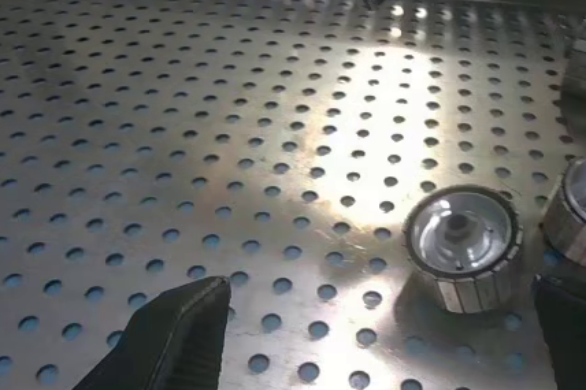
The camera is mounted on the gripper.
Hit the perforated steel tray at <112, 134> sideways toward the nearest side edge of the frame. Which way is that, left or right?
Left.
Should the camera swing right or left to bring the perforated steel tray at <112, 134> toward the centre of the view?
Left.
